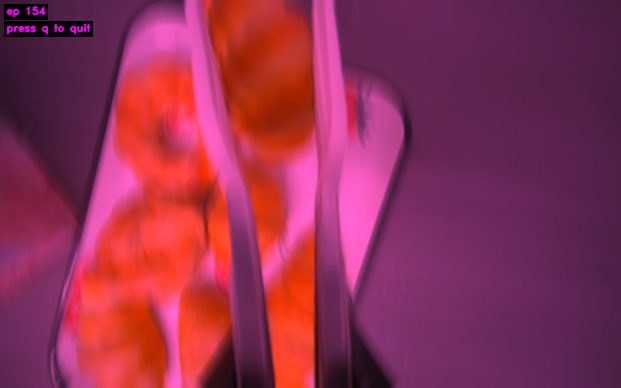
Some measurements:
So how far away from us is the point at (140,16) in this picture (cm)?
18.8
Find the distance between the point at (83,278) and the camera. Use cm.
19.1
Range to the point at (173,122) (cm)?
20.3
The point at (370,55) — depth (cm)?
20.5
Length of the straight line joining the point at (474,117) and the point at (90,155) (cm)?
37.1
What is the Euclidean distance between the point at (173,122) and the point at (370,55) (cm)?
19.4
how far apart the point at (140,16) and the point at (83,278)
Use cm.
22.0
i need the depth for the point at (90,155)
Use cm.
20.7
